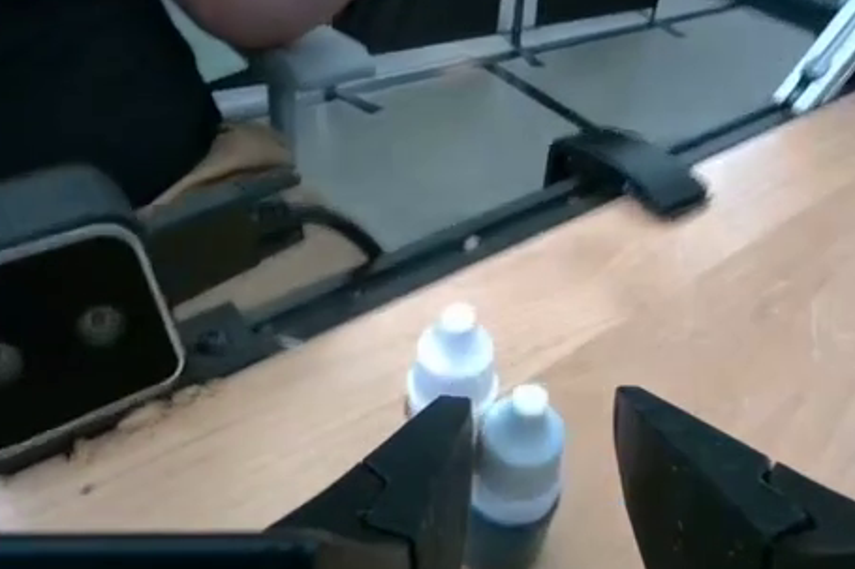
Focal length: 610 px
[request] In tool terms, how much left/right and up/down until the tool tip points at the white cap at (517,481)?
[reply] Just 5 millimeters to the left and 7 millimeters down.
